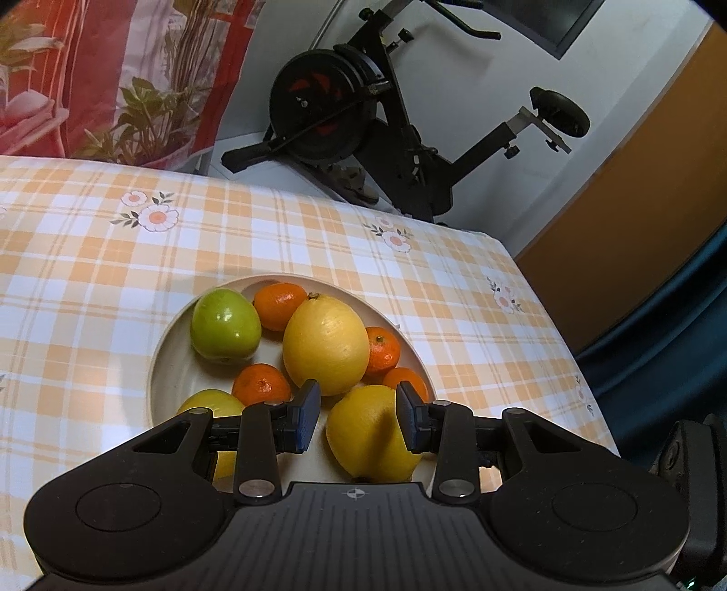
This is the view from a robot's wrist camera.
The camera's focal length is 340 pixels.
camera to point (171, 182) distance pls
In mm, please. -> approximately 294 millimetres
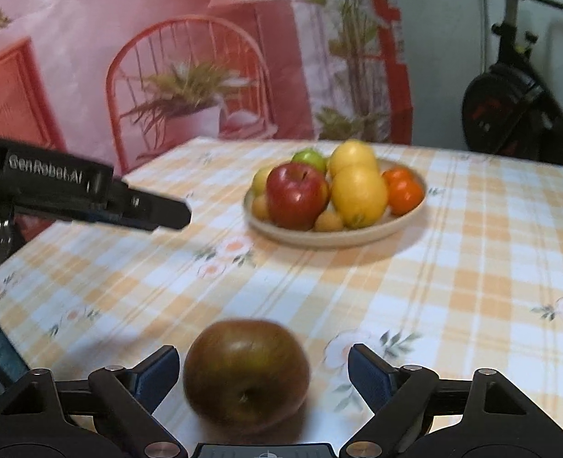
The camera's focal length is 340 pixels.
camera to point (449, 273) distance pls
In mm, please. -> approximately 247 millimetres
